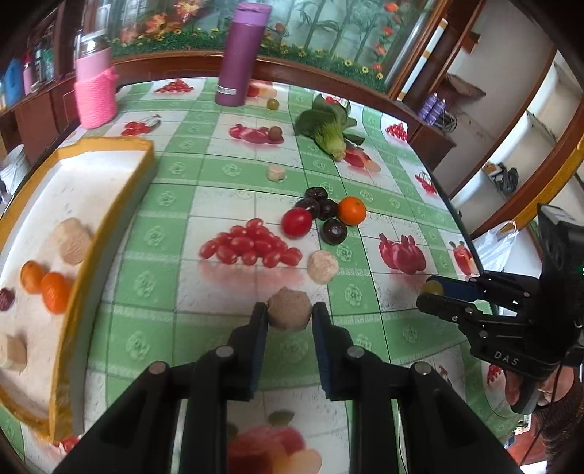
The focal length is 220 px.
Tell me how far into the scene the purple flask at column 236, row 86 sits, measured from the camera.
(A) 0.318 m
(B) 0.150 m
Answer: A
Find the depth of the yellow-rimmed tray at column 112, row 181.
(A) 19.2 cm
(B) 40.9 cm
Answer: A
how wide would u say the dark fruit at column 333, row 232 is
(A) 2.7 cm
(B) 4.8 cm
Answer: A
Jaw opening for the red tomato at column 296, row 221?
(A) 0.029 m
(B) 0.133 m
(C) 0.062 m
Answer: A
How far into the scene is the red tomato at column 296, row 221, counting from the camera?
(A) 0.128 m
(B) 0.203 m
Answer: B
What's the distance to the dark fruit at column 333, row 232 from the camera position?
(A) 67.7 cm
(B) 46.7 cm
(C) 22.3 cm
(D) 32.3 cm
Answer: C
